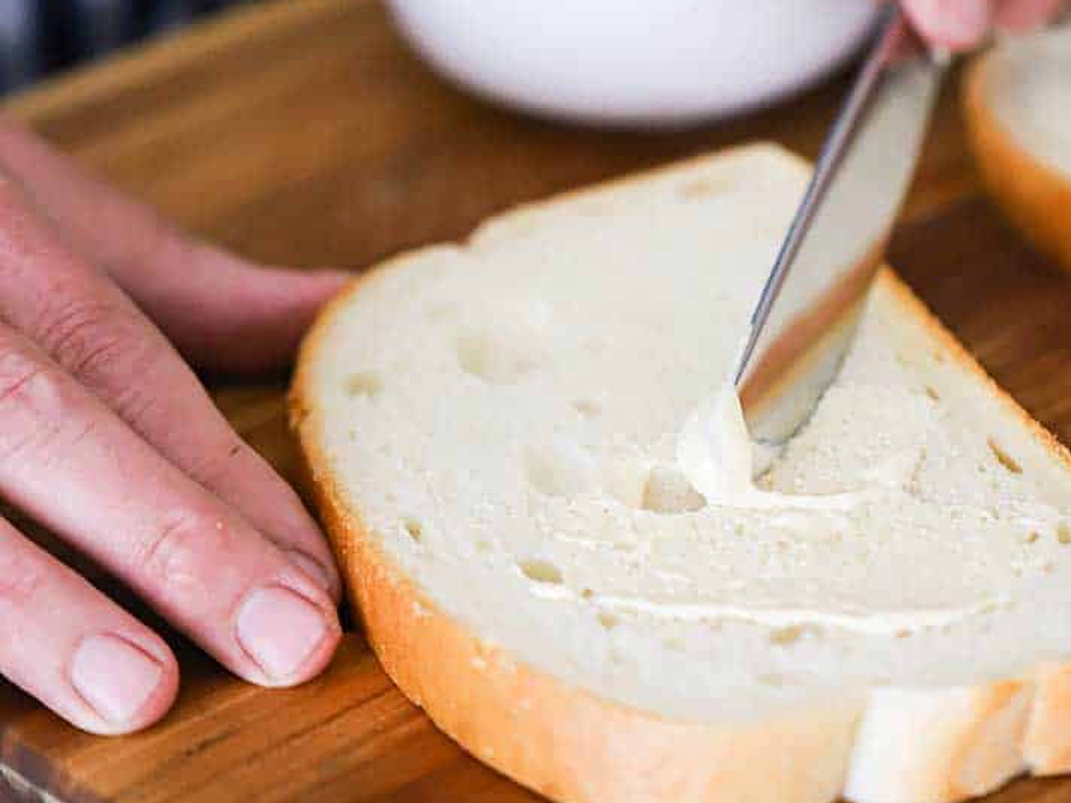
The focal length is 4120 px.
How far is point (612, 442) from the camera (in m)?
0.559
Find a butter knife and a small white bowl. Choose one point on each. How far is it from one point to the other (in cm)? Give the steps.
Butter knife: at (840, 230), depth ≈ 58.1 cm
Small white bowl: at (618, 9), depth ≈ 62.2 cm
Difference in the image plane ≈ 4.7 cm
Depth difference = 62.2 − 58.1 = 4.1 cm
Straight-line distance = √(difference in the image plane² + depth difference²) = √(4.7² + 4.1²) = 6.2 cm
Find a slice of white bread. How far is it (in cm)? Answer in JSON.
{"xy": [727, 606], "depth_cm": 52.7}
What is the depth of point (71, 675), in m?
0.517
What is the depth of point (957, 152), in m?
0.640
